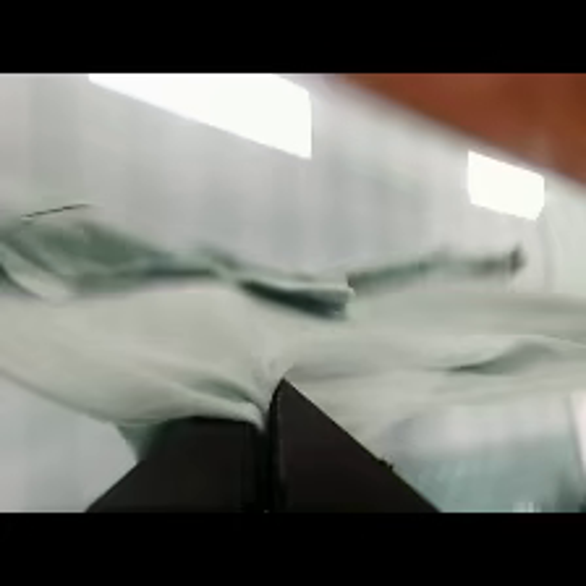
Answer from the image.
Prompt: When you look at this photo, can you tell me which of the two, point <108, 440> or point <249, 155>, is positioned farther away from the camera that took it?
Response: point <249, 155>

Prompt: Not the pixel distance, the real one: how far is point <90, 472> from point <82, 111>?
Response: about 29.4 centimetres

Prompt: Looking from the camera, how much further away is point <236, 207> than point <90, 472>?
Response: about 14.2 centimetres

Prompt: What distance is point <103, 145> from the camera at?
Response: about 53.3 centimetres

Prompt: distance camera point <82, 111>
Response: about 52.7 centimetres

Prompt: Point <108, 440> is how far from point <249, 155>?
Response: about 31.3 centimetres

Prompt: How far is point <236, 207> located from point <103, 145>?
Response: about 13.7 centimetres

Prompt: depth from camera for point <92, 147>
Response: about 52.6 centimetres

